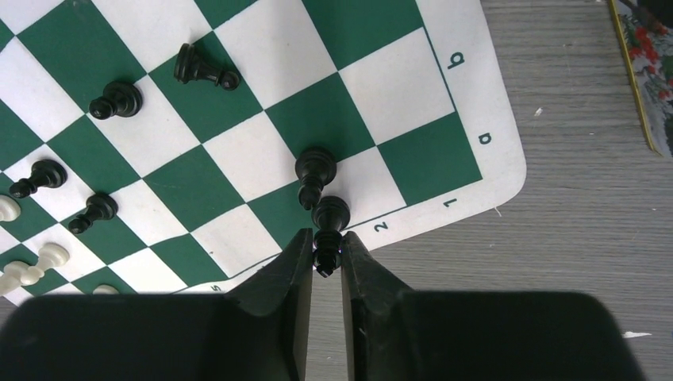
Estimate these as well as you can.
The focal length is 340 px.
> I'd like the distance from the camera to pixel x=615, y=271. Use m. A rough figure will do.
0.18
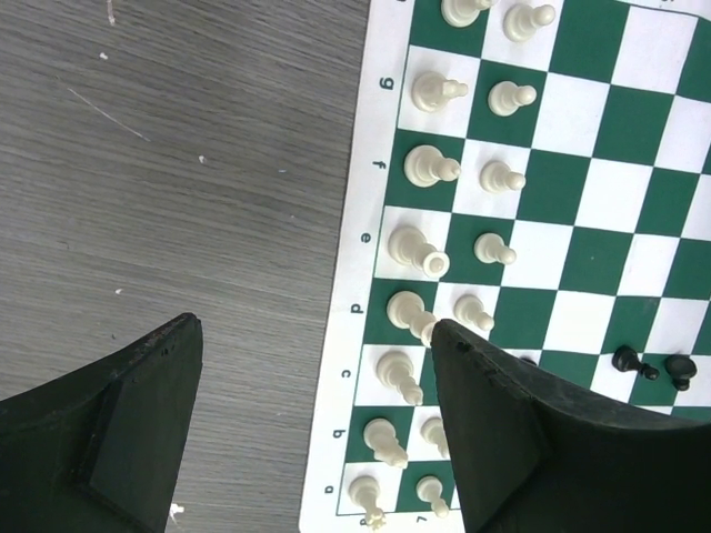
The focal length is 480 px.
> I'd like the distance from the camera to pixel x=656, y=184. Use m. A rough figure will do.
0.28
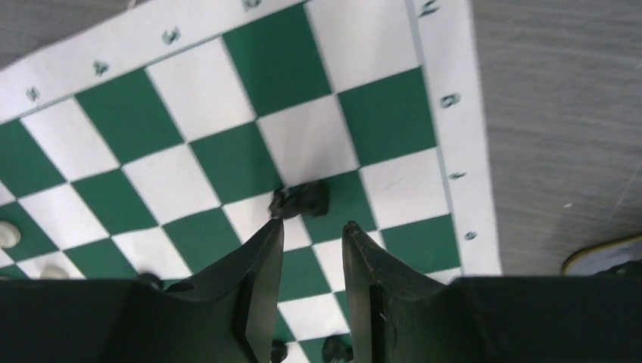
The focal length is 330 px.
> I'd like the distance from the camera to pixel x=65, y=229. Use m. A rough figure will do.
0.19
